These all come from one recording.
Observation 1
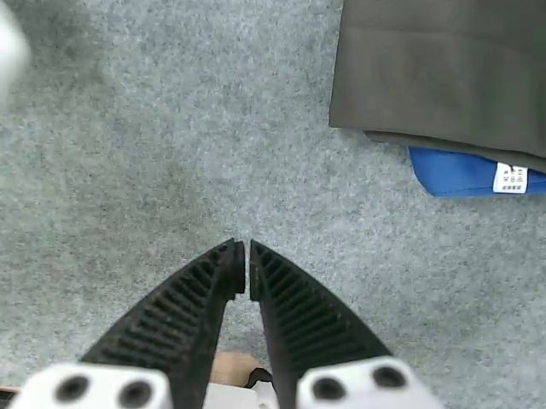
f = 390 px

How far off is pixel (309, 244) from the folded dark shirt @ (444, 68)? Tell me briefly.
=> Best guess: 11.5 cm.
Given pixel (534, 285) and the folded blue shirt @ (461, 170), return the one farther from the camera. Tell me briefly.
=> Probably pixel (534, 285).
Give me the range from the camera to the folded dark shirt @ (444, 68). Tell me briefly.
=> Around 15.9 cm.
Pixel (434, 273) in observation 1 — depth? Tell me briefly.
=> Depth: 23.2 cm.
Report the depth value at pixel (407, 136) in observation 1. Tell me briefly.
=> About 17.1 cm from the camera.
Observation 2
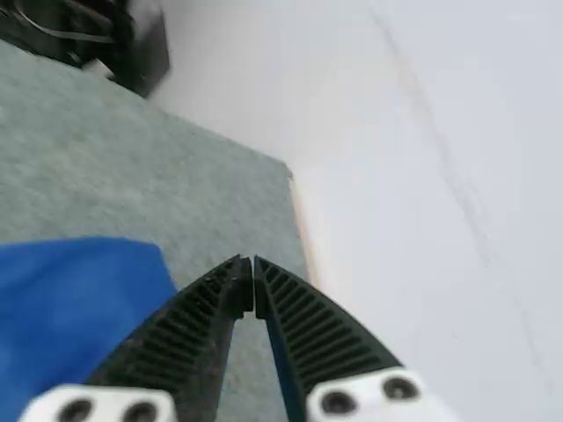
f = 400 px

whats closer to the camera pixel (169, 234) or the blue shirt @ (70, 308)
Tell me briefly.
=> The blue shirt @ (70, 308) is nearer the lens.
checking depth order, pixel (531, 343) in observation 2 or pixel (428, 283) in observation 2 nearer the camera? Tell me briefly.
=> Closer: pixel (531, 343) in observation 2
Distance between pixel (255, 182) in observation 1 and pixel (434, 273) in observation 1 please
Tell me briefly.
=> approx 12.0 cm
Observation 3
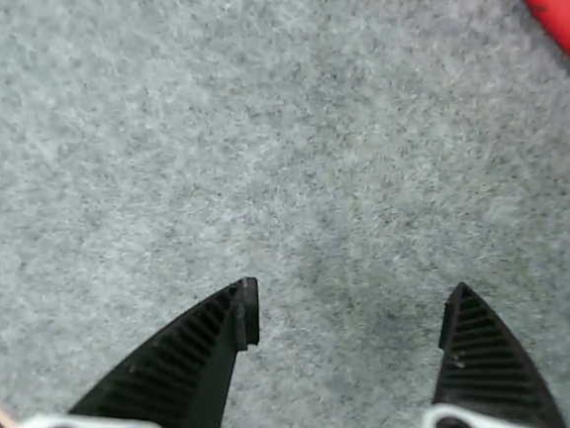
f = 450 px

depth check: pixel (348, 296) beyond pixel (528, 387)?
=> yes
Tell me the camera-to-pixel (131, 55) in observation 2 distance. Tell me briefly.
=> The camera is 122.9 cm from pixel (131, 55) in observation 2.
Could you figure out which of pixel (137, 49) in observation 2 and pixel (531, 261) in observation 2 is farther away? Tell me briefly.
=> Pixel (137, 49) in observation 2 sits farther back.
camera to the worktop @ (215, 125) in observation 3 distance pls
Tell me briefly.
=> Close to 14.0 cm.
